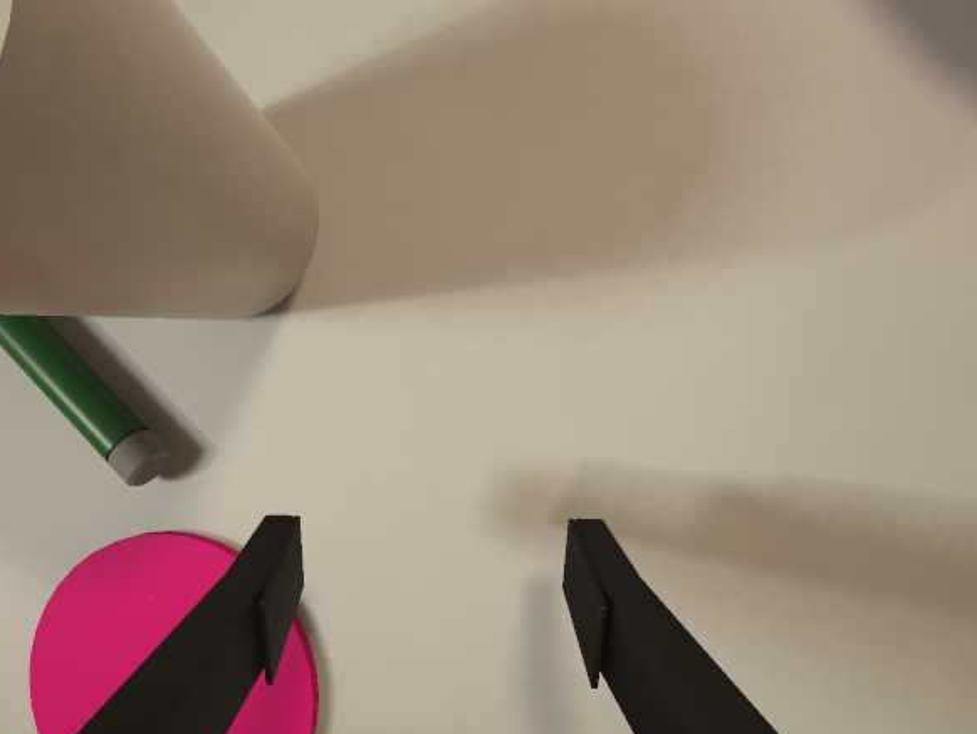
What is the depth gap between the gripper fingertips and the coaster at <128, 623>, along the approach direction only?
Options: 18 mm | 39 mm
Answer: 39 mm
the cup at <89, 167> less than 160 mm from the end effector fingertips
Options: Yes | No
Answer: Yes
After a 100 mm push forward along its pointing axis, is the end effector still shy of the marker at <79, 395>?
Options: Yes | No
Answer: No
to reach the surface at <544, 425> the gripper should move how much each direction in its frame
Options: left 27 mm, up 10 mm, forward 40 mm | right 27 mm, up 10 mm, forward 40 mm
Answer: right 27 mm, up 10 mm, forward 40 mm
